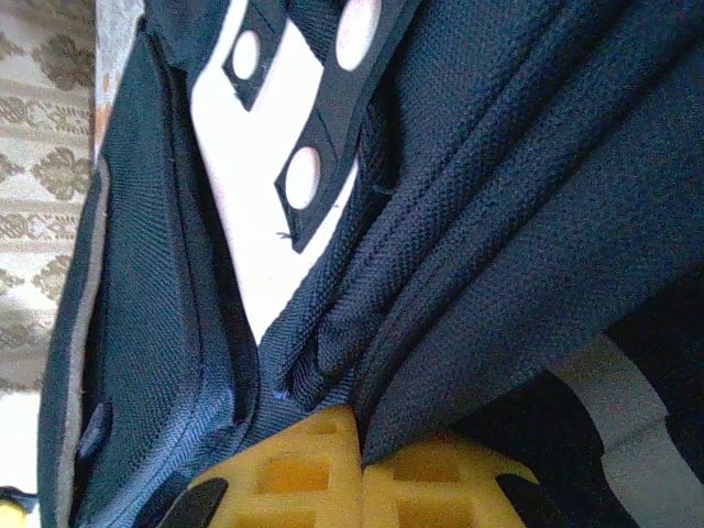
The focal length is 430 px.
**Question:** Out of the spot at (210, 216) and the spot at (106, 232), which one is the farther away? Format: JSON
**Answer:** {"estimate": "spot at (106, 232)"}

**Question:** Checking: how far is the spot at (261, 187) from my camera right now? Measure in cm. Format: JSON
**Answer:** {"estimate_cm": 11.7}

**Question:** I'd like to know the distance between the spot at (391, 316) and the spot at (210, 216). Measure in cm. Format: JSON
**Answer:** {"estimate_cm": 8.9}

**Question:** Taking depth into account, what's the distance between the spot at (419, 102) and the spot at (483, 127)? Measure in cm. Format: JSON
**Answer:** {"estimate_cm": 1.5}

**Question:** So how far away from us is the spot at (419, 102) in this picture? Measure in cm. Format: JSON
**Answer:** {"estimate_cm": 7.2}

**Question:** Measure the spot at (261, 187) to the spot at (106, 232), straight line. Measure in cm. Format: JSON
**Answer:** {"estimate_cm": 11.7}

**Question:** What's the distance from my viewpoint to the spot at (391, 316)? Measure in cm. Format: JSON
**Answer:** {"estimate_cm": 7.6}

